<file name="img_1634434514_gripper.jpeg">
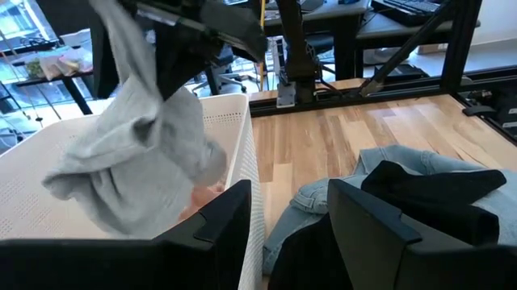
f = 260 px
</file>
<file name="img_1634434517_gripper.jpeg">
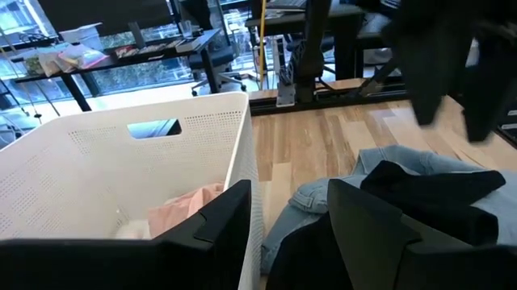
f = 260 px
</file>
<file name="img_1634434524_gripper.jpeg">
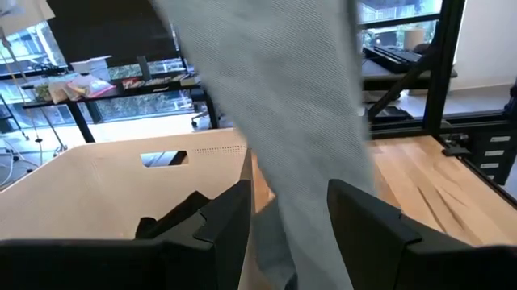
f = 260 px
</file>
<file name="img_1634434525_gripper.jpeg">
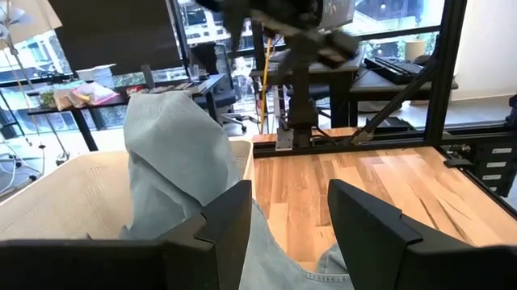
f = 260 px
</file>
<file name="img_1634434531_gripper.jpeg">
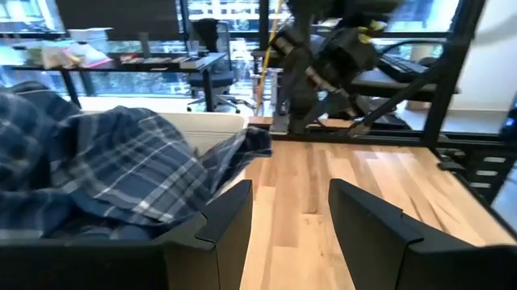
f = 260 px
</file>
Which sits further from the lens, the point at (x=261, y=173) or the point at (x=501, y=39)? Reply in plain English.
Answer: Between the point at (x=261, y=173) and the point at (x=501, y=39), the one that lies farther from the camera is the point at (x=501, y=39).
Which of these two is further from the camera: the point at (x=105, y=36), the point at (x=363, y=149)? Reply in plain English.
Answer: From the camera's viewpoint, the farther of the point at (x=105, y=36) and the point at (x=363, y=149) is the point at (x=105, y=36).
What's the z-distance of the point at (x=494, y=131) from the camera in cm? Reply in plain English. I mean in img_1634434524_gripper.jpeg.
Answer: The point at (x=494, y=131) is at a depth of 69.8 centimeters.
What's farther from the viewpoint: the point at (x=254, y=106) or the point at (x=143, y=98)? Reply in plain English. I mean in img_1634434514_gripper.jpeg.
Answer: For the point at (x=254, y=106) versus the point at (x=143, y=98), the deeper object is the point at (x=254, y=106).
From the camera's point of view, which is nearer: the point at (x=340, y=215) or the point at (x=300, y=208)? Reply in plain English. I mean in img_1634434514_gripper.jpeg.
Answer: Of the point at (x=340, y=215) and the point at (x=300, y=208), the camera is closer to the point at (x=340, y=215).
